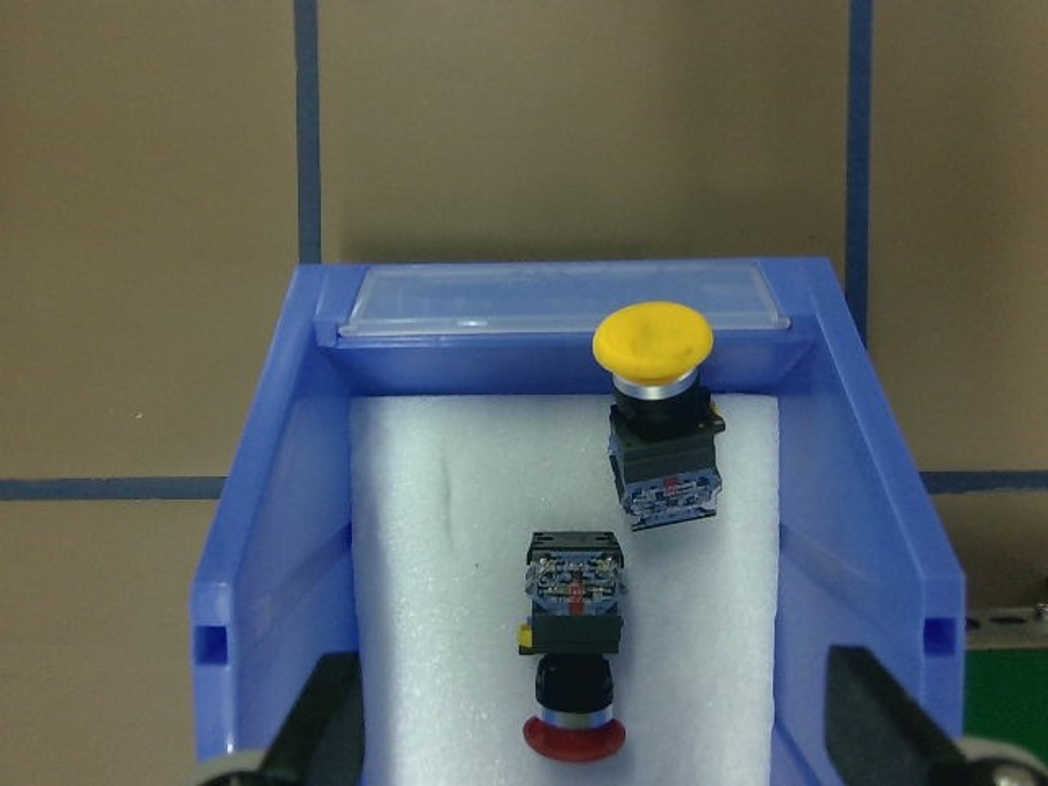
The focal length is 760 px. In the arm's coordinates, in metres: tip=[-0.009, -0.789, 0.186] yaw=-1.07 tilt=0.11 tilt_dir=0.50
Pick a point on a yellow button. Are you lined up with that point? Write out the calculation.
Yellow button: pixel (649, 343)
Going straight down, the gripper lands at: (565, 550)
Gap right in the picture ~ 0.026 m
Gap up in the picture ~ 0.073 m
Picture right, in the arm's axes = (cos(yaw), sin(yaw)) = (cos(-1.07), sin(-1.07)) = (0.480, -0.877)
Picture up, in the arm's axes = (-sin(yaw), cos(yaw)) = (0.877, 0.480)
Move = gap right * picture right + gap up * picture up = 0.026 * (0.480, -0.877) + 0.073 * (0.877, 0.480) = (0.077, 0.012) m
New position = tip + move = (-0.009, -0.789) + (0.077, 0.012) = (0.068, -0.777) m
Distance to move = sqrt(0.077**2 + 0.012**2) = 0.078 m
Lined up (within 0.02 m)? 0.078 >= 0.02, so no
